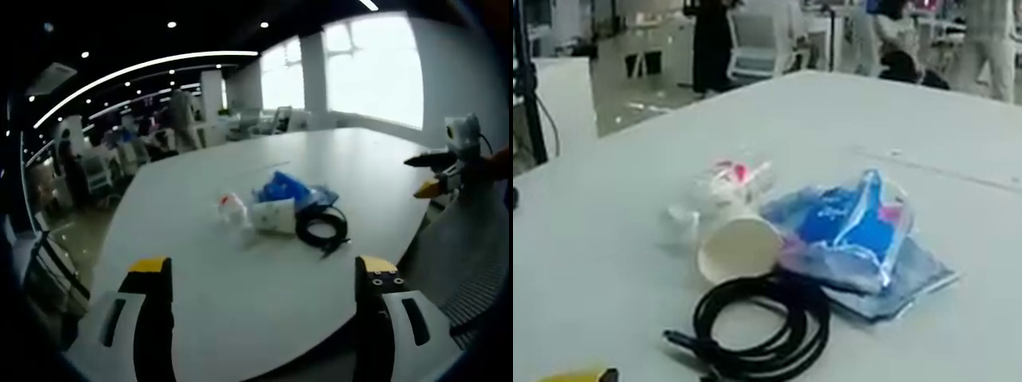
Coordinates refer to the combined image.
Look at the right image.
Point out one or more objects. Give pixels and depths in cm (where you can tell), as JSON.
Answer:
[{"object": "blue plastic bag", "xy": [851, 241], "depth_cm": 33.9}, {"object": "coiled black cable", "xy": [761, 328]}, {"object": "paper cup", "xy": [737, 250], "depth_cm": 36.4}]

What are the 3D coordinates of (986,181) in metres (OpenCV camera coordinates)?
(0.319, -0.015, 0.543)

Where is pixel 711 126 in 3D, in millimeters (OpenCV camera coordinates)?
(-110, -125, 798)

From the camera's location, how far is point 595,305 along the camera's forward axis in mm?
345

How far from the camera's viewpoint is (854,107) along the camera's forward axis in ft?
2.979

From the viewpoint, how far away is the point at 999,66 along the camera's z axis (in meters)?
2.367

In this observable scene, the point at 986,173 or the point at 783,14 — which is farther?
the point at 783,14

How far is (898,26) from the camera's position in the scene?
252.6cm

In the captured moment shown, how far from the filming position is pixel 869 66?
274.2cm

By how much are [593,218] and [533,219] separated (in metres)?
0.095

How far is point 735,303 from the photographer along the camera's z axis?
345mm

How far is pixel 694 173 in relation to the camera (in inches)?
23.58

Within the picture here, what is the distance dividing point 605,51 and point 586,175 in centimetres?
549.5

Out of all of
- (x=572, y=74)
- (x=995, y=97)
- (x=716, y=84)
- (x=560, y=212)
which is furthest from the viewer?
(x=716, y=84)

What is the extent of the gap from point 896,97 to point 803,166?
509mm

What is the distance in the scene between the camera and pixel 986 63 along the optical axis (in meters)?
2.456

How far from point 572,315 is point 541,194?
295mm

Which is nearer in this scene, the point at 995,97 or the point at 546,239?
the point at 546,239
